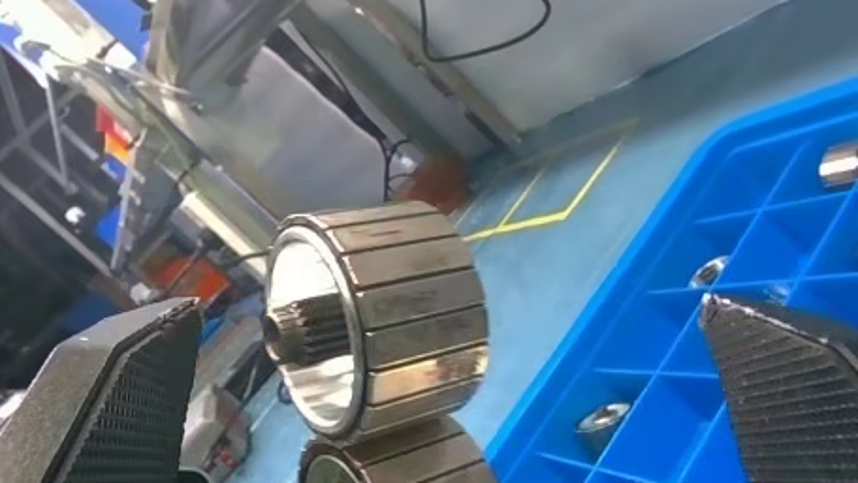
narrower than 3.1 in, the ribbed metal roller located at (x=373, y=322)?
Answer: yes
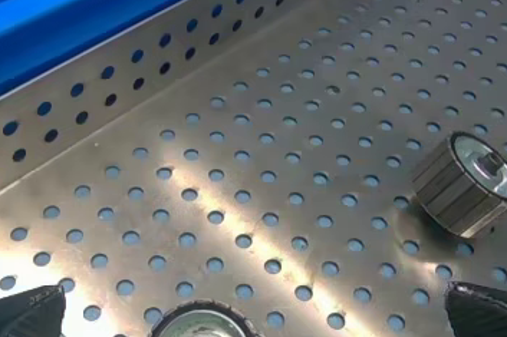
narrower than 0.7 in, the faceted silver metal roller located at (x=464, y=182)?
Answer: no
